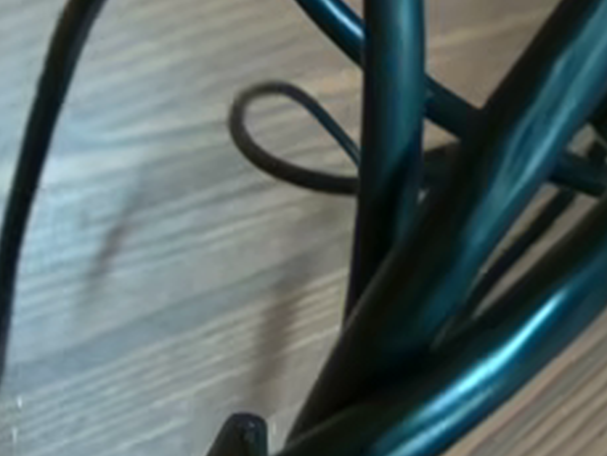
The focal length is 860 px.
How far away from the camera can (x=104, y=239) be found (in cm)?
33.5

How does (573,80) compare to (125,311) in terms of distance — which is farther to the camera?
(125,311)

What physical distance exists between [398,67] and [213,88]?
11.14 inches

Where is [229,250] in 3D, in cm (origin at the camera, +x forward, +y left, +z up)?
(35.5, 3.0, -0.9)

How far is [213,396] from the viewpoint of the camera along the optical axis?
0.343 m

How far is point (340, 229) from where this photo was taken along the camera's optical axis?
377mm

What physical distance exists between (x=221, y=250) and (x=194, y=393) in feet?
0.187

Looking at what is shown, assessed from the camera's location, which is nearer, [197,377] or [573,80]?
[573,80]

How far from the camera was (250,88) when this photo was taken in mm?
370

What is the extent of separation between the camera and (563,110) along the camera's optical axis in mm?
76

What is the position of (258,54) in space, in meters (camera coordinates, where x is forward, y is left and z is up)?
(0.374, 0.020, 0.076)

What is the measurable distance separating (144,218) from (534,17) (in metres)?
0.236

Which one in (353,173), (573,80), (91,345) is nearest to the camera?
(573,80)

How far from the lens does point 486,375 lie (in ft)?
0.250

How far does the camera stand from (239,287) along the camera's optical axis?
35.4 cm

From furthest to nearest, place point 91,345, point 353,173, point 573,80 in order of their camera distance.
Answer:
1. point 353,173
2. point 91,345
3. point 573,80

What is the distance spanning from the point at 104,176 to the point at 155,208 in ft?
0.077

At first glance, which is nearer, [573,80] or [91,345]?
[573,80]

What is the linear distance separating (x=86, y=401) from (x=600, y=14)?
0.282 m

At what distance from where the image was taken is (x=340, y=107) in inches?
15.22

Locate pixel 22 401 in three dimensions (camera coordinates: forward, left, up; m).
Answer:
(0.314, 0.100, -0.061)

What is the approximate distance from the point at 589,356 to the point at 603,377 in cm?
1.2

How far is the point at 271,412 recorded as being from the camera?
1.153 ft
